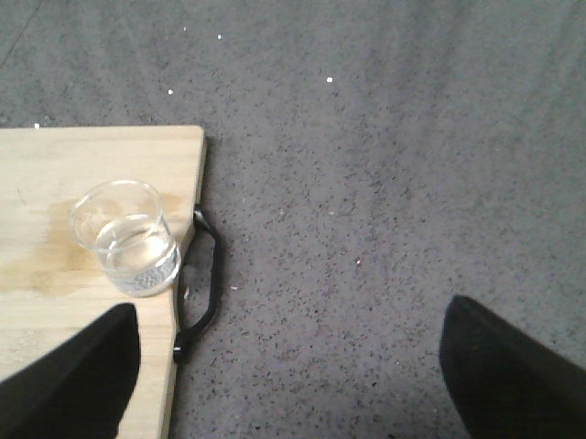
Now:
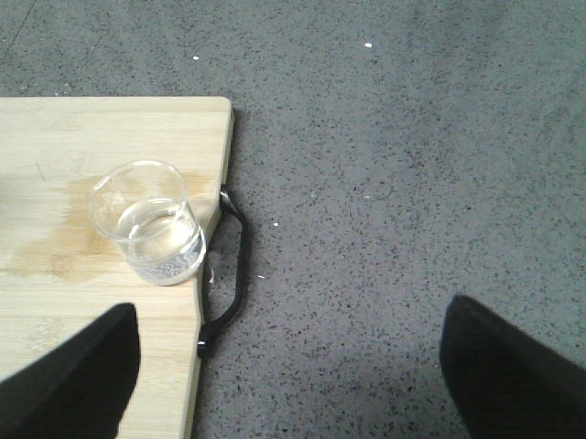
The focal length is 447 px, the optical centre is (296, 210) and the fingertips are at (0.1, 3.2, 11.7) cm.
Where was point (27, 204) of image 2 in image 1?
[8, 226]
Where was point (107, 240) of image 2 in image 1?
[86, 255]
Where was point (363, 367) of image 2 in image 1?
[331, 366]
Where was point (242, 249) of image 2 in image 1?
[215, 262]
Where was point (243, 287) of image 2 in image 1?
[216, 297]
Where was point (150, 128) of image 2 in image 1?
[127, 154]
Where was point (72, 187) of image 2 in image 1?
[52, 210]
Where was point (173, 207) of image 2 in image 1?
[149, 224]
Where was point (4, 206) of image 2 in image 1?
out of view
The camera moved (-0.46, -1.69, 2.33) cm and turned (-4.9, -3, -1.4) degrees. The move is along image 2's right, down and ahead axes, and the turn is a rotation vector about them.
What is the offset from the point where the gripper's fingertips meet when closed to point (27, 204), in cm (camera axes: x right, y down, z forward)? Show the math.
In image 1: (8, 226)
Lens distortion: small
With the camera's turn undone = (8, 226) rotated by (4.9, 3, 1.4) degrees = (40, 181)
Disparity in y = 181 − 204 = -23 px
Pixels from centre = 181 − 210 = -29 px
Depth = (focal length × move down − pixels from centre × move ahead) ÷ disparity = (447 × (-1.69) − (-29) × 2.33) ÷ (-23) = (-755.43 − (-67.57)) ÷ (-23) = -687.86 ÷ (-23) = 29.9 cm
Right of the camera ≈ -17.7 cm
Down from the camera ≈ -0.4 cm
Offset = (right, down, depth) − fingertips = (-17.7, -0.4, 29.9) − (0.1, 3.2, 11.7) = (-17.8, -3.6, 18.2) cm
Between the fingers? no
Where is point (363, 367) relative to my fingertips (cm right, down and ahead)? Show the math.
In image 1: (331, 366)
Lens distortion: small
With the camera's turn undone = (331, 366) rotated by (4.9, 3, 1.4) degrees = (350, 326)
Disparity in y = 326 − 367 = -41 px
Pixels from centre = 326 − 210 = 116 px
Depth = (focal length × move down − pixels from centre × move ahead) ÷ disparity = (447 × (-1.69) − 116 × 2.33) ÷ (-41) = (-755.43 − 270.28) ÷ (-41) = -1025.71 ÷ (-41) = 25.0 cm
Right of the camera = (x − centre x) × depth ÷ focal length = (363 − 296) × 25.0 ÷ 447 = 3.7 cm
Down from the camera = (y − centre y) × depth ÷ focal length = (367 − 210) × 25.0 ÷ 447 = 8.8 cm
Offset = (right, down, depth) − fingertips = (3.7, 8.8, 25.0) − (0.1, 3.2, 11.7) = (3.6, 5.6, 13.3) cm
Between the fingers? no
